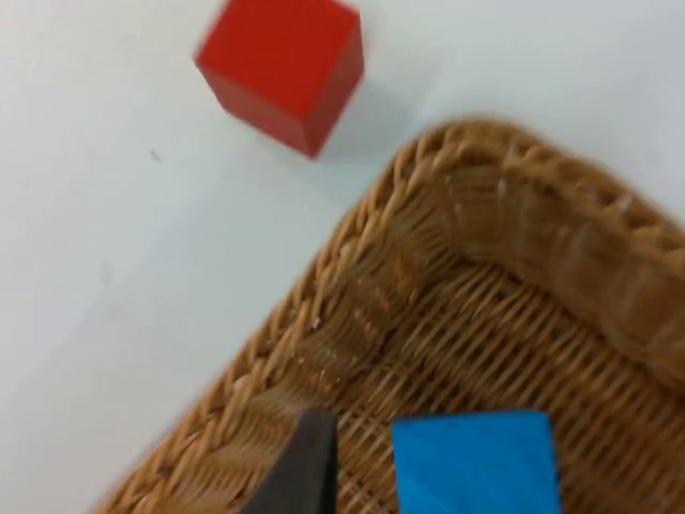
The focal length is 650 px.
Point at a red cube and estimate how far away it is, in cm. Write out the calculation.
Position in the image: (280, 71)
Endpoints: (217, 19), (350, 94)
Span in pixels = sqrt((350 - 217)**2 + (94 - 19)**2) = 153 px
True span ~ 6.4 cm
Depth = focal length * true span / span in pixels = 650 * 6.4 / 153 = 27.2 cm
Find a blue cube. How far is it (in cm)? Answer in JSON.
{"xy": [476, 460], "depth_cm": 21.0}
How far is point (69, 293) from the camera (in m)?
0.294
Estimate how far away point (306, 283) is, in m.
0.227
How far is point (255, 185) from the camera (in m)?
0.294
